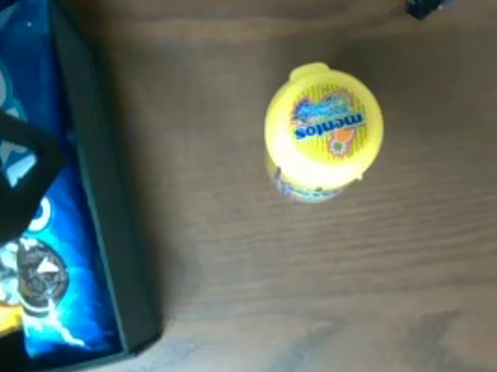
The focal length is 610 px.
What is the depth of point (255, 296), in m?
0.365
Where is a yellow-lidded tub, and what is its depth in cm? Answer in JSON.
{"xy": [322, 129], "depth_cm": 28.3}
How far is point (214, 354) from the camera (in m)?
0.360
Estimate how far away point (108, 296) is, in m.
0.280
